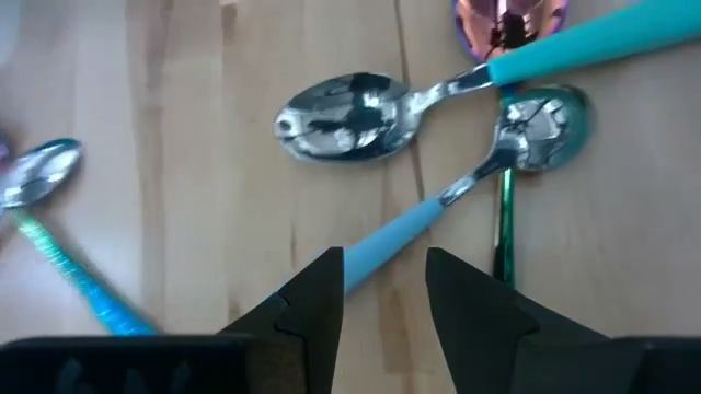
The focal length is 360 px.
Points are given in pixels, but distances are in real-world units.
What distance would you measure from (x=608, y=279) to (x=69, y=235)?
0.24 meters

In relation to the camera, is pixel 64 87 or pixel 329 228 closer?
pixel 329 228

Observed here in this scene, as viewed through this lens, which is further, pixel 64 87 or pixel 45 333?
pixel 64 87

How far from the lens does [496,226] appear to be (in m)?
0.13

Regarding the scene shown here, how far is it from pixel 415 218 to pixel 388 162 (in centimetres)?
2.8

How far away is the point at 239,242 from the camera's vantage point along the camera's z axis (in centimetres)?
15.4

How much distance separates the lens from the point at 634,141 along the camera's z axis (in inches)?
4.99

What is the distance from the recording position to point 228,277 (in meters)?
0.15

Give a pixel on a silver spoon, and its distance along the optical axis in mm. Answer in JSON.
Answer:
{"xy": [537, 114], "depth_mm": 131}

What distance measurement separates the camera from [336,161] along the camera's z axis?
13.8 centimetres

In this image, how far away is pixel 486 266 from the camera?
131 millimetres

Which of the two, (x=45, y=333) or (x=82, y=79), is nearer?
(x=45, y=333)

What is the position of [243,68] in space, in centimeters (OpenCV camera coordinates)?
(-5.2, -6.3, 16.8)

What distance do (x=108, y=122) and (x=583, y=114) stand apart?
0.22 meters

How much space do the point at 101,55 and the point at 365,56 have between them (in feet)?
0.48

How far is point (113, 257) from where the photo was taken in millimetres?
168

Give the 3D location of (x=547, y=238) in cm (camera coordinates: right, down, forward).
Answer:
(7.0, 1.4, 12.8)

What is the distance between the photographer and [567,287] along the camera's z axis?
0.408 ft
